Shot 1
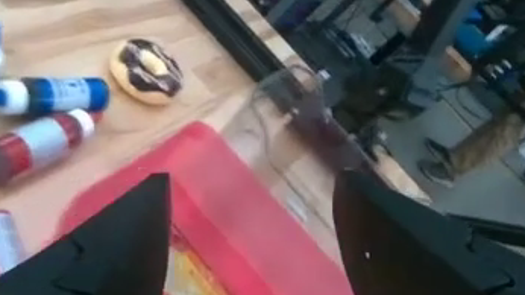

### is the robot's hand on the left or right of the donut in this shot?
right

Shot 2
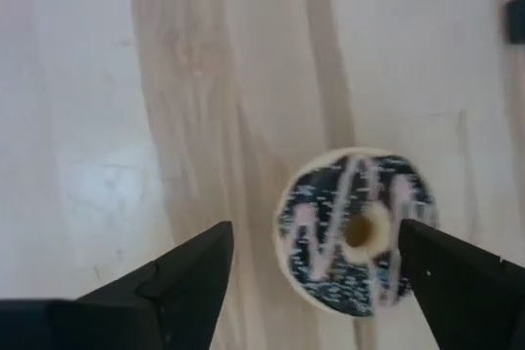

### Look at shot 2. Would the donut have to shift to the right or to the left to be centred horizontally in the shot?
left

